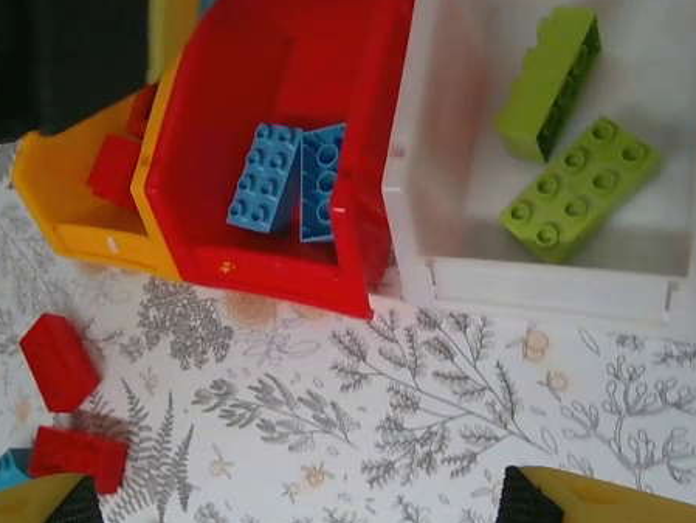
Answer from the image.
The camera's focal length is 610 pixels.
| the white bin at (568,283) to the red bin at (304,36) straight line | 0.228 m |
| the white bin at (568,283) distance to camera | 0.246 m |
| straight-line distance the surface at (599,194) to the surface at (461,232) | 0.068 m |
| more remote of the red bin at (304,36) and the surface at (417,253) | The red bin at (304,36) |
| farther from viewpoint the surface at (34,126) vs the surface at (599,194) | The surface at (599,194) |
